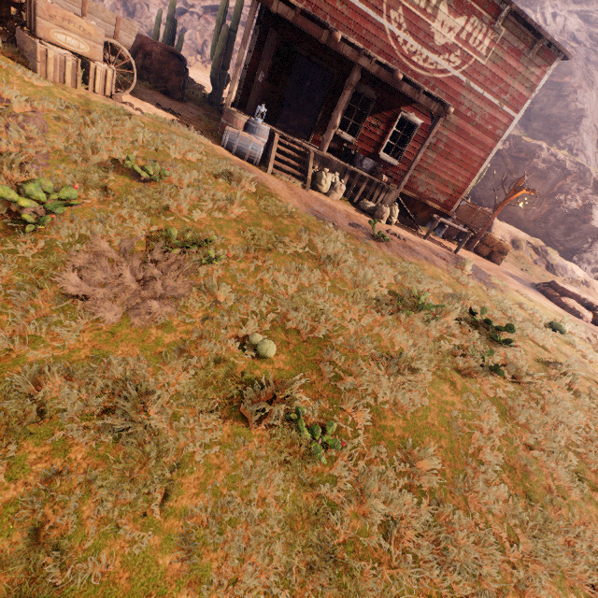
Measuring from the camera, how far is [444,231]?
1305 cm

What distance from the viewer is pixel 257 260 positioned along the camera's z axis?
4.94m

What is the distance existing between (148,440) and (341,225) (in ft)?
19.6

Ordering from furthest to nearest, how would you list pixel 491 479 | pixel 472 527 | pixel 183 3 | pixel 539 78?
pixel 183 3 → pixel 539 78 → pixel 491 479 → pixel 472 527

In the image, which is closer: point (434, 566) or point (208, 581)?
point (208, 581)

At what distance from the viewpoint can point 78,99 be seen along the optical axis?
5.61 metres

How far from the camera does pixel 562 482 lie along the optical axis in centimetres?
380

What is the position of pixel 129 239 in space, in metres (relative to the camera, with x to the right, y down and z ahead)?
(-2.18, -0.76, 3.85)

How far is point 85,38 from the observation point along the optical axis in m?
5.95

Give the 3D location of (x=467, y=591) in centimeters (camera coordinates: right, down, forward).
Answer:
(148, 256, 262)

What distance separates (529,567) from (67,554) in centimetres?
419

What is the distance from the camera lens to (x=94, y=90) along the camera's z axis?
6.48 metres

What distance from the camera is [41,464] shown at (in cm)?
234

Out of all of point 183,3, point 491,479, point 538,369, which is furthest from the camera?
point 183,3

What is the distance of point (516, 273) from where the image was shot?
14.4m

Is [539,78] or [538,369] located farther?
[539,78]

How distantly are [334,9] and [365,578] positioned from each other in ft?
42.7

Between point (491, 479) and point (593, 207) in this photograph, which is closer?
point (491, 479)

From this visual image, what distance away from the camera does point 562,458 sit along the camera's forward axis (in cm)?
408

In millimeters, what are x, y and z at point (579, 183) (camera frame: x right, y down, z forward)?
(21848, -8979, 23266)

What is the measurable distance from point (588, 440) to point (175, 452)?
5968 millimetres

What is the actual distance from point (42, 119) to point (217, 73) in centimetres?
1246

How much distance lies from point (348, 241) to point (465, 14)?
944cm
